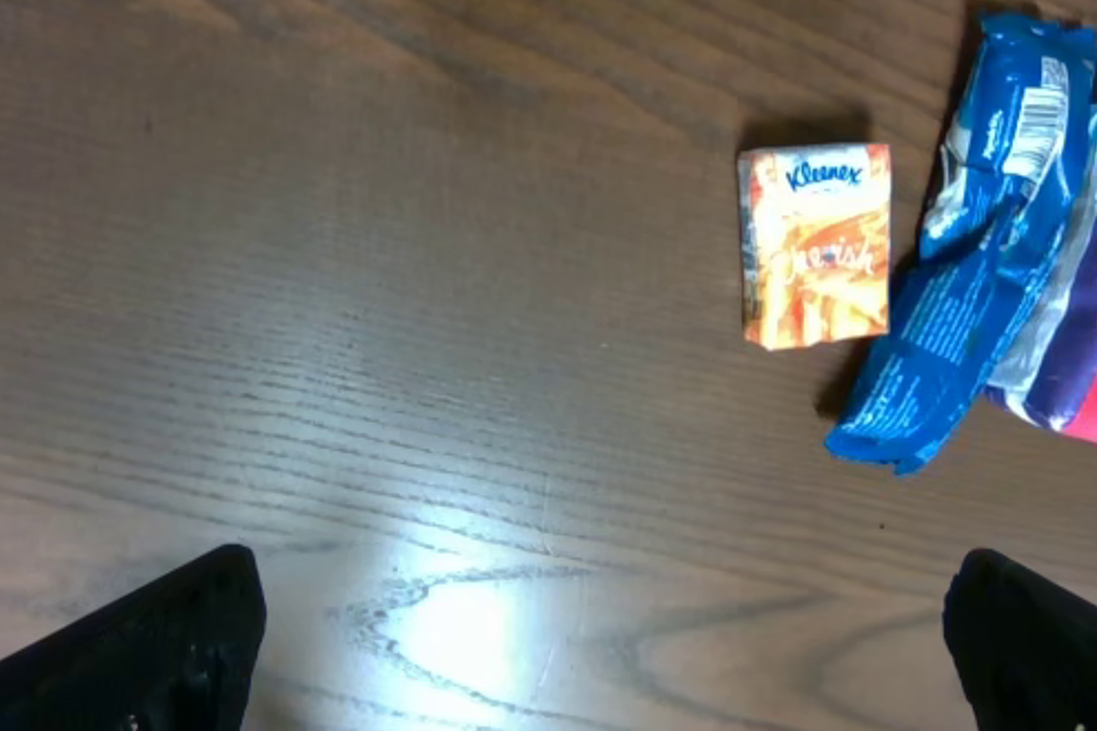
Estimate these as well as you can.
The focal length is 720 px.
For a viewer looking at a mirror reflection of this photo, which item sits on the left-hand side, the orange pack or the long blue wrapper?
The long blue wrapper.
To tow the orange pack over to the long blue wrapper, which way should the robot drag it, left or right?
Right.
